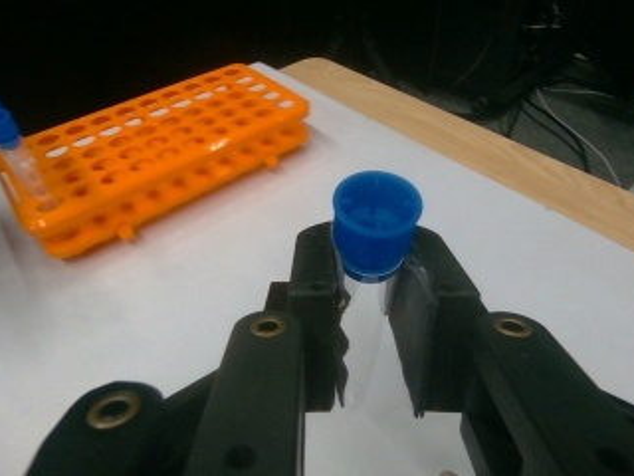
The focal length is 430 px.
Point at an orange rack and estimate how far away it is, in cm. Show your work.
Location: (137, 157)
Opposite edges: (13, 211), (308, 105)
Size in pixels = √((308 − 13)² + (211 − 105)²) = 313 px
True size ≈ 23.9 cm
Distance = focal length × true size / size in pixels = 430 × 23.9 / 313 = 32.8 cm
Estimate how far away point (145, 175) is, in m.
0.317
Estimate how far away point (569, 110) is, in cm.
162.6
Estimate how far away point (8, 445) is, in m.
0.231
